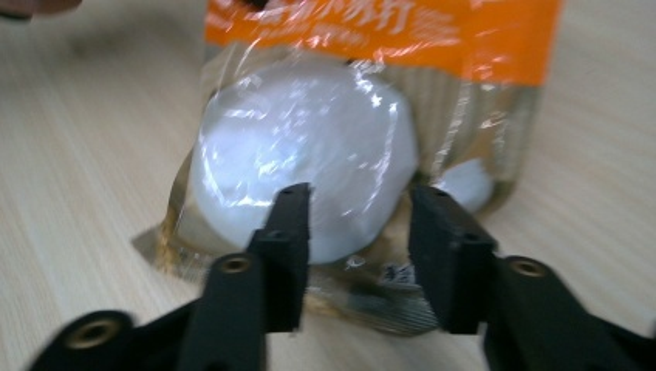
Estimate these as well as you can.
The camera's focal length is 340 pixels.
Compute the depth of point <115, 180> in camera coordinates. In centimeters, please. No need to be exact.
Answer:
~17 centimeters
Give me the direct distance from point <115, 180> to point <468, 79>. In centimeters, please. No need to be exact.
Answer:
~17 centimeters
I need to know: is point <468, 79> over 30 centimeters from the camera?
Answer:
no
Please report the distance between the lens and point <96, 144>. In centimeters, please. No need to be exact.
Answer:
~18 centimeters
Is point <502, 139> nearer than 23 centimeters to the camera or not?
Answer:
yes
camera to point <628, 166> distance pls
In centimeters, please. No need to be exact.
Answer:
~16 centimeters
